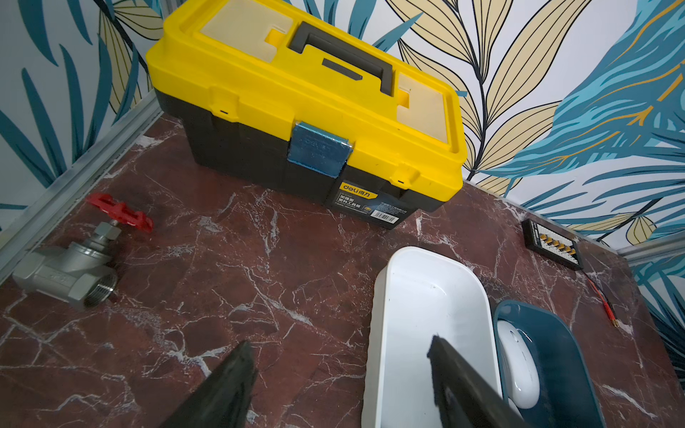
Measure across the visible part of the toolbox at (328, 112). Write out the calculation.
Real span ≈ 33.7 cm
Edges: (149, 51), (465, 159)
Span in the image = √((465 - 149)² + (159 - 51)²) = 334 px
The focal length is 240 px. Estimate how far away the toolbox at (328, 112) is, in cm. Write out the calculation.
Depth = focal length · real span / span in the image = 240 · 33.7 / 334 = 24.2 cm
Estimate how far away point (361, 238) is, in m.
0.40
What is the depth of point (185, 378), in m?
0.25
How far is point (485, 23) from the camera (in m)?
0.36
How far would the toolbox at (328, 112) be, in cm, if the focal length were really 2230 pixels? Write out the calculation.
Depth = focal length · real span / span in the image = 2230 · 33.7 / 334 = 225.0 cm
